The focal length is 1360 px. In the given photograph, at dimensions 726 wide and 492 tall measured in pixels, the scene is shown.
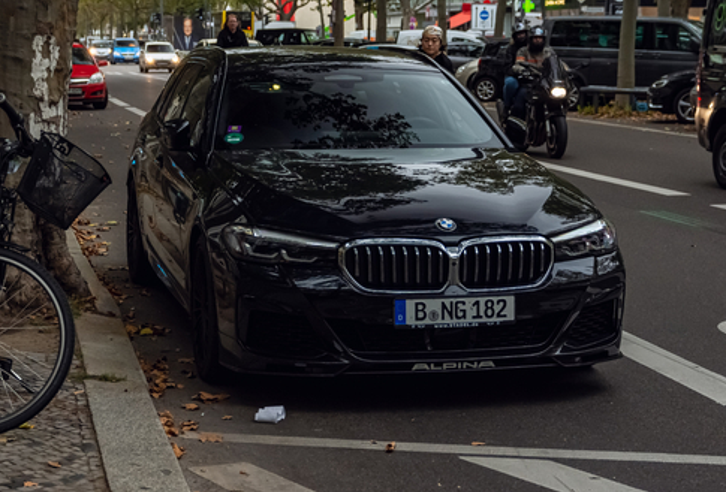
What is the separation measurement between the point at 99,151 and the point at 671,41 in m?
15.3

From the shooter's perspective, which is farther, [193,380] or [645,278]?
[645,278]

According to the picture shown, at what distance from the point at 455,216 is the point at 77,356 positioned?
1899 millimetres

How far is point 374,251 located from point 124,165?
1182cm

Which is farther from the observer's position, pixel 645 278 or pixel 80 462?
pixel 645 278

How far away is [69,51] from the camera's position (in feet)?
23.6

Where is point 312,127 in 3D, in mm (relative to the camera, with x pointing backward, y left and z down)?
(-6955, 261, -607)

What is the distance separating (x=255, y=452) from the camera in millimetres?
5163

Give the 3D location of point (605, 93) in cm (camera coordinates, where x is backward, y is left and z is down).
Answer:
(-2797, -497, -313)

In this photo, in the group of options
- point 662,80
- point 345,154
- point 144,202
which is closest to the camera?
point 345,154

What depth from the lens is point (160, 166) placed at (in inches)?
293

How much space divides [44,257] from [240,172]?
163 cm

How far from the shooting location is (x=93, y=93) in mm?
29563

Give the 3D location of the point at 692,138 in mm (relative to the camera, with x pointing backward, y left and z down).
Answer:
(-21366, -5144, -1685)

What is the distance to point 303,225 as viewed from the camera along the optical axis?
5589 millimetres

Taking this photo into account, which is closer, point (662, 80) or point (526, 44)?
point (526, 44)

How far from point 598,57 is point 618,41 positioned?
58 cm

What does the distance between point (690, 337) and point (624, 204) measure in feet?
18.8

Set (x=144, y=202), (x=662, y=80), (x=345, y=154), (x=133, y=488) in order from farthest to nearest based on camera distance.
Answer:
(x=662, y=80) > (x=144, y=202) > (x=345, y=154) > (x=133, y=488)

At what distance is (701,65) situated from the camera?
47.9 ft

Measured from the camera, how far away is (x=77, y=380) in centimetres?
582

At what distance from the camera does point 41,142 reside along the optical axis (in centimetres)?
550

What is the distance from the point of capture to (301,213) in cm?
566
